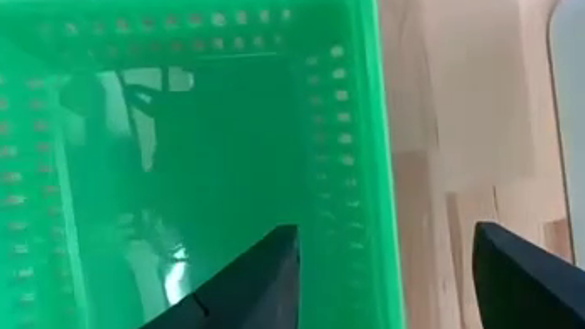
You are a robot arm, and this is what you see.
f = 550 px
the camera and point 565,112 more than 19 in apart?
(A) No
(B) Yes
(A)
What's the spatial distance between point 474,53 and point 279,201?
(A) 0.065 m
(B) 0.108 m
(B)
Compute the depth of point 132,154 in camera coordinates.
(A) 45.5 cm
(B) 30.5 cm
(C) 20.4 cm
(C)
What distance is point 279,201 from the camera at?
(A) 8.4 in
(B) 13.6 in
(A)
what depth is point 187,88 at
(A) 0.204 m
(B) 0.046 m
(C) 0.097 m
(A)
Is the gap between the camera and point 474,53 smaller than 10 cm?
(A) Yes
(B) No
(B)
